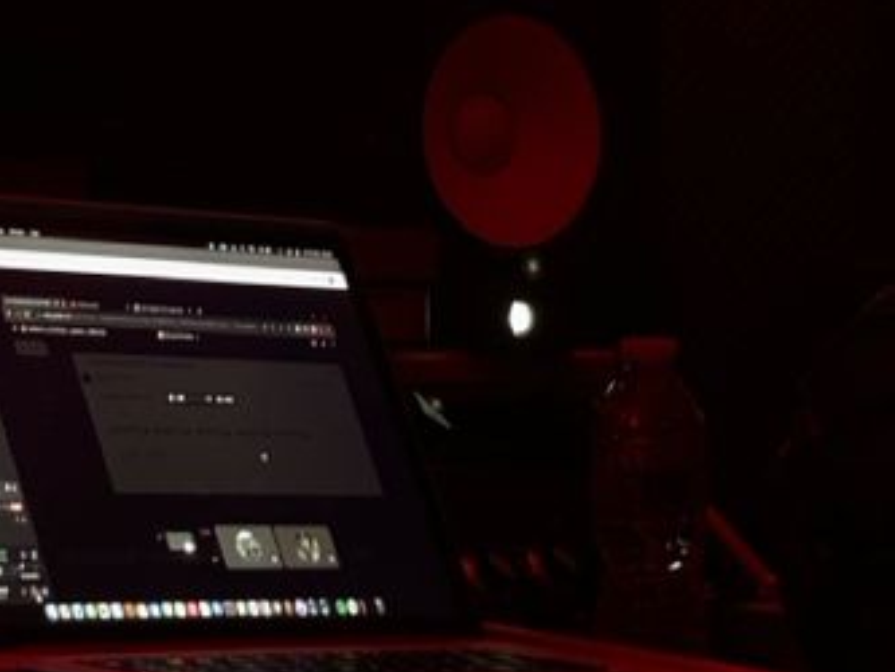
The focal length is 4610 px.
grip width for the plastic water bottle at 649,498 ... 0.07 meters
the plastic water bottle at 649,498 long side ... 0.19 meters
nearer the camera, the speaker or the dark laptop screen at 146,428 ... the dark laptop screen
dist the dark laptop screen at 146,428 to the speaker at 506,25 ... 0.78 meters
